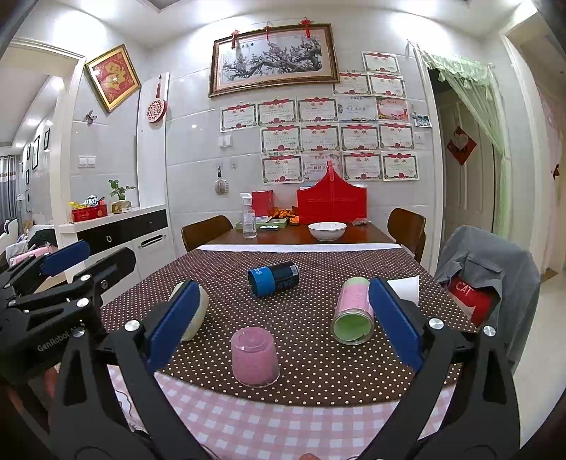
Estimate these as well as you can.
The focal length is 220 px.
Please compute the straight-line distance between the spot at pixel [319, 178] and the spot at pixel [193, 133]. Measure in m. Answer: 1.03 m
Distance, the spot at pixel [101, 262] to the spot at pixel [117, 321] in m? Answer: 0.40 m
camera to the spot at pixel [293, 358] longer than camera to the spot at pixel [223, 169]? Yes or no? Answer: no
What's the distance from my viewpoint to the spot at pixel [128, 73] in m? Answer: 1.27 m
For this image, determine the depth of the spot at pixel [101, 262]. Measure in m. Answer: 0.10 m
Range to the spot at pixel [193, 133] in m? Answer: 1.52 m
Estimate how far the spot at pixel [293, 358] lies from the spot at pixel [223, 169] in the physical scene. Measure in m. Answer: 1.45 m
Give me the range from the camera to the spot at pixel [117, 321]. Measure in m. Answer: 0.34 m
